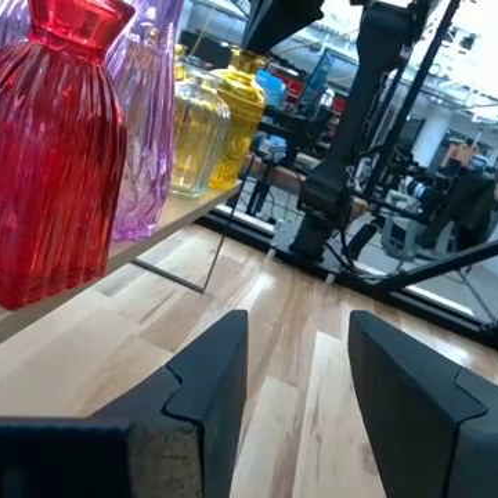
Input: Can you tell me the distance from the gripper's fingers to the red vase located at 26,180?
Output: 11.1 cm
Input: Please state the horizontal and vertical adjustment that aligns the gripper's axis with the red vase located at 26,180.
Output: 9.2 cm left, 2.6 cm up
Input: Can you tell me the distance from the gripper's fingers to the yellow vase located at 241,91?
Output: 32.3 cm
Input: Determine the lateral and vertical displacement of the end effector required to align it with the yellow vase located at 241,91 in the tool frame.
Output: 3.1 cm left, 5.4 cm up
